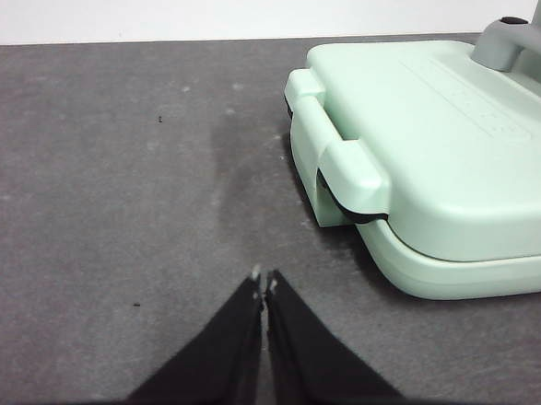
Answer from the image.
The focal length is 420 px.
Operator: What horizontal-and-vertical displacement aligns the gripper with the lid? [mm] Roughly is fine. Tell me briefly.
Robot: 113 mm right and 11 mm up.
